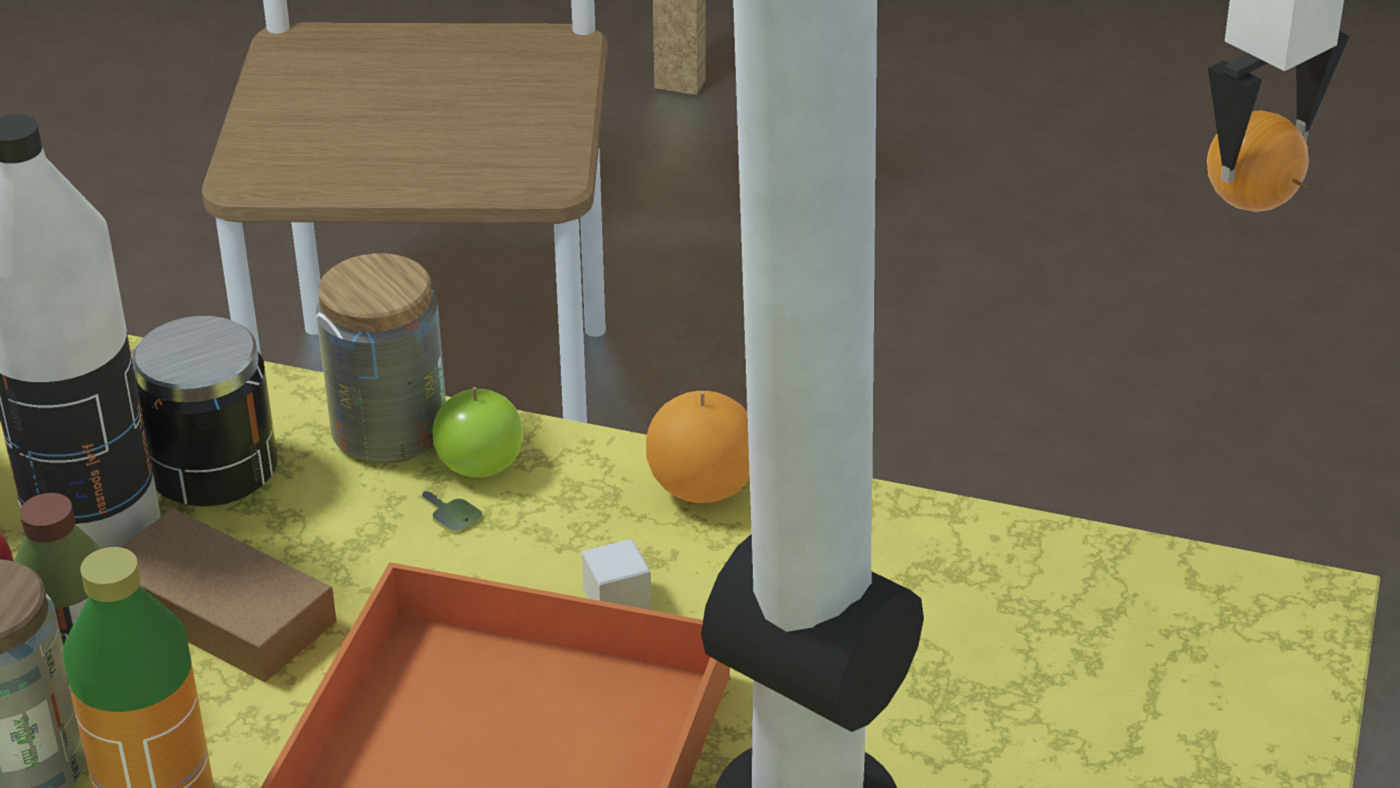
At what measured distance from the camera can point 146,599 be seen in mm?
1306

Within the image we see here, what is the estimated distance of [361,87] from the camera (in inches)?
112.42

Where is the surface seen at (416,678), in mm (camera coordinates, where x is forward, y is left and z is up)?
(1487, 176, -177)

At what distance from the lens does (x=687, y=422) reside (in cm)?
158.6

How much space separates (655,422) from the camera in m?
1.603

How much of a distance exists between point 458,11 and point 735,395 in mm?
1143

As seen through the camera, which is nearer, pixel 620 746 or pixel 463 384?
pixel 620 746

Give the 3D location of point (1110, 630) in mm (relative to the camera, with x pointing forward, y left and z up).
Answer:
(1523, -261, -151)

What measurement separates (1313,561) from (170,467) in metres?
1.674

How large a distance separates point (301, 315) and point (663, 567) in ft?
5.890

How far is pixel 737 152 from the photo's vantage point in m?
3.610

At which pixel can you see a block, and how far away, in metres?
[617, 575], 1.515 metres

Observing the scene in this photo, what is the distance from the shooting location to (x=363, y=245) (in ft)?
11.198

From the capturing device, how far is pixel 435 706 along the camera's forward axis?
146.7 cm

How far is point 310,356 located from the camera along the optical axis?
320.1 centimetres

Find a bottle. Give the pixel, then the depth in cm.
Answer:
(66,350), 146.9 cm

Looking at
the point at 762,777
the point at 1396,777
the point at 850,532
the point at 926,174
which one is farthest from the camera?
the point at 926,174

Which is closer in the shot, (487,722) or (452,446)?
(487,722)
